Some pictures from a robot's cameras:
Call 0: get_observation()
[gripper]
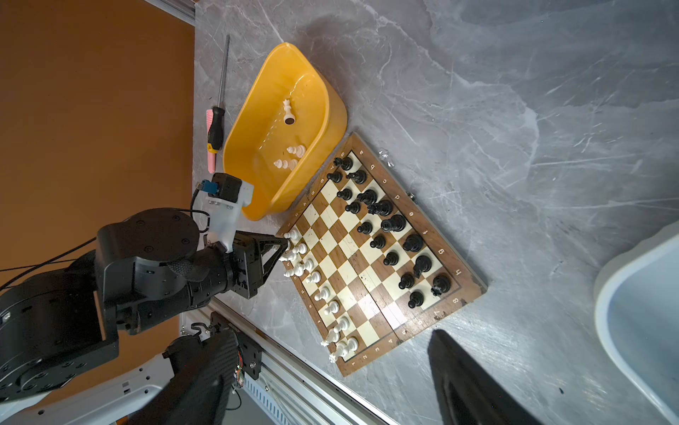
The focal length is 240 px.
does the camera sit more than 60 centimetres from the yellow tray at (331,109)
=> No
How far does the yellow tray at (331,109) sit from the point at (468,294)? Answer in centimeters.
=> 25 centimetres
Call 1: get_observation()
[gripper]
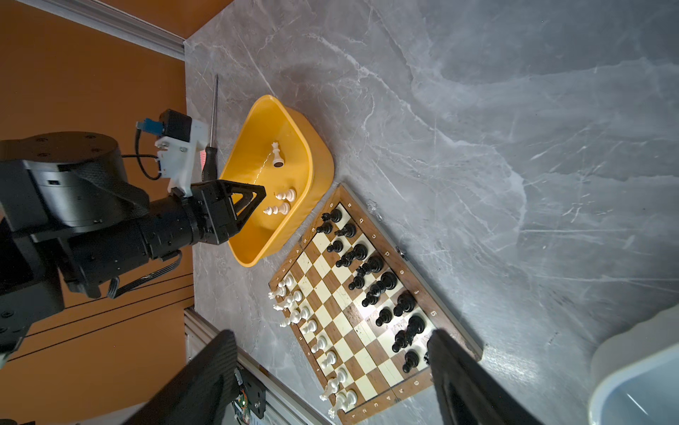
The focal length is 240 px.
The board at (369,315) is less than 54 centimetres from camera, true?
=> Yes
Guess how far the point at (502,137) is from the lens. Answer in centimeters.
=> 23 centimetres
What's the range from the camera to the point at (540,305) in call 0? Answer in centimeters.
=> 23 centimetres
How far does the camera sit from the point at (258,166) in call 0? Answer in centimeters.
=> 48 centimetres
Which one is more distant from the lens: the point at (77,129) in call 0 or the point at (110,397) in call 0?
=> The point at (77,129) in call 0
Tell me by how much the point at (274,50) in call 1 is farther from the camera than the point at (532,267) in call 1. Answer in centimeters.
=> 20 centimetres
